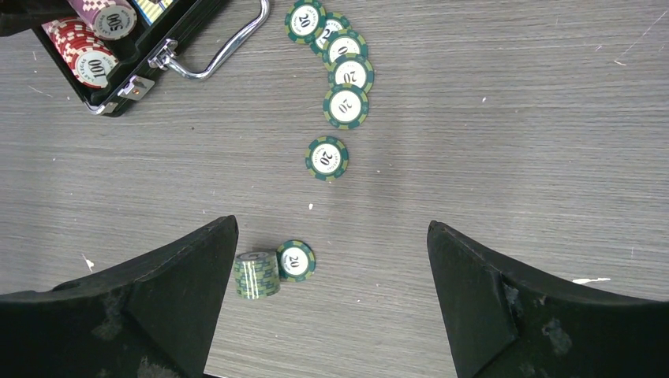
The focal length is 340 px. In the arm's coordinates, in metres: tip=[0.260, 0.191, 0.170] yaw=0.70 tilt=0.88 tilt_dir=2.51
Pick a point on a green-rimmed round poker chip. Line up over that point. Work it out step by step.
Green-rimmed round poker chip: pixel (345, 102)
Where the gripper would land: (381, 204)
Offset right in the picture ≈ -0.031 m
Offset up in the picture ≈ 0.089 m
Picture right, in the arm's axes = (cos(yaw), sin(yaw)) = (cos(0.70), sin(0.70)) = (0.765, 0.644)
Picture up, in the arm's axes = (-sin(yaw), cos(yaw)) = (-0.644, 0.765)
Move = offset right × picture right + offset up × picture up = -0.031 × (0.765, 0.644) + 0.089 × (-0.644, 0.765) = (-0.081, 0.048) m
New position = tip + move = (0.260, 0.191) + (-0.081, 0.048) = (0.179, 0.239) m
Length of the move = √((-0.081)² + 0.048²) = 0.094 m
Lined up already (within 0.02 m)? 0.094 ≥ 0.02, so no
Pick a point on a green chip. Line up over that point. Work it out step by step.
Green chip: pixel (305, 17)
Where the gripper would land: (381, 204)
Offset right in the picture ≈ -0.067 m
Offset up in the picture ≈ 0.166 m
Picture right, in the arm's axes = (cos(yaw), sin(yaw)) = (cos(0.70), sin(0.70)) = (0.765, 0.644)
Picture up, in the arm's axes = (-sin(yaw), cos(yaw)) = (-0.644, 0.765)
Move = offset right × picture right + offset up × picture up = -0.067 × (0.765, 0.644) + 0.166 × (-0.644, 0.765) = (-0.158, 0.084) m
New position = tip + move = (0.260, 0.191) + (-0.158, 0.084) = (0.102, 0.275) m
Length of the move = √((-0.158)² + 0.084²) = 0.179 m
Lined up already (within 0.02 m)? 0.179 ≥ 0.02, so no
